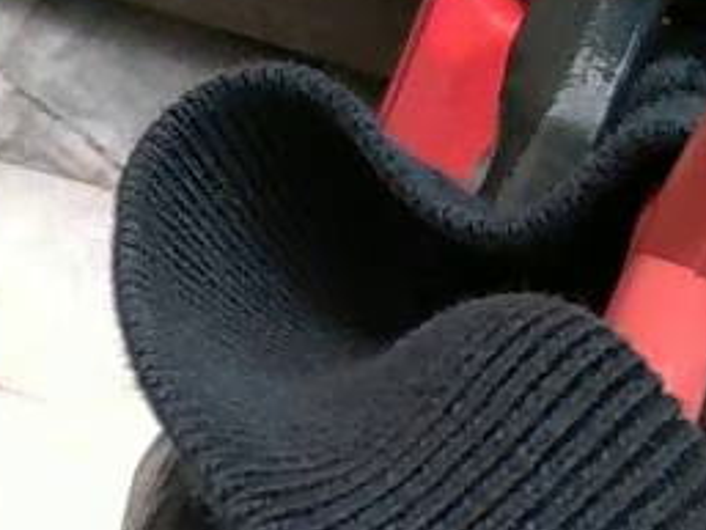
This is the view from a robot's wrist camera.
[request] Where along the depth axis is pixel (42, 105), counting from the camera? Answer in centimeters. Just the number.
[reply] 116.5
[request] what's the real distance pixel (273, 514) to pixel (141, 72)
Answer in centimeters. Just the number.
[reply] 120.5
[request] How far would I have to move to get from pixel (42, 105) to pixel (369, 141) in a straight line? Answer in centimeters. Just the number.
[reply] 113.0
